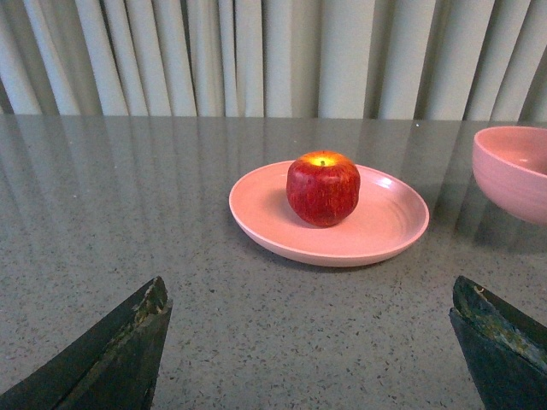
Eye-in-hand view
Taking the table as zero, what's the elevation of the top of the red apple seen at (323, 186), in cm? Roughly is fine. 7
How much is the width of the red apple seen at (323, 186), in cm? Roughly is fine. 7
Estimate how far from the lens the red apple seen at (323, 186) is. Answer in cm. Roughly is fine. 30
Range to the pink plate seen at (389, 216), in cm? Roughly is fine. 36
